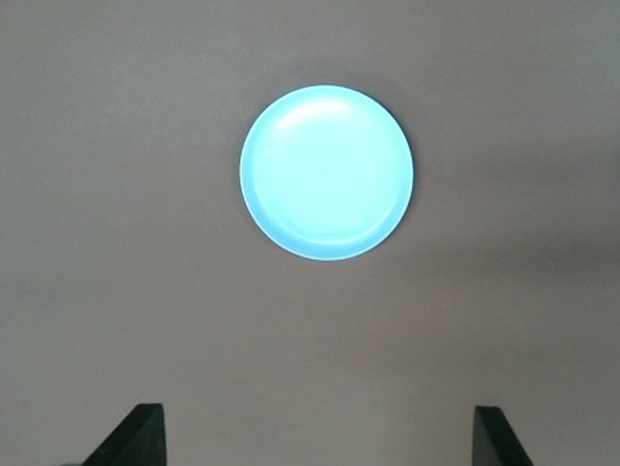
What depth would a depth sensor at the camera report for the light blue plate @ <328, 172>? [inches] Answer: 22.5 inches
What depth would a depth sensor at the camera report for the spot at pixel <554, 89>? [inches] Answer: 20.4 inches
What depth would a depth sensor at the camera report for the spot at pixel <38, 265>? [inches] Answer: 26.0 inches
What depth would a depth sensor at the camera report for the spot at pixel <551, 423>? [inches] Answer: 23.4 inches
What depth would a depth sensor at the camera report for the spot at pixel <461, 38>? [inches] Answer: 20.6 inches
What depth would a depth sensor at the camera report for the spot at pixel <112, 27>? [inches] Answer: 22.9 inches
Camera distance of the spot at pixel <354, 345>? [inches] Answer: 24.2 inches
Camera distance of the spot at pixel <546, 106>? [inches] Answer: 20.6 inches
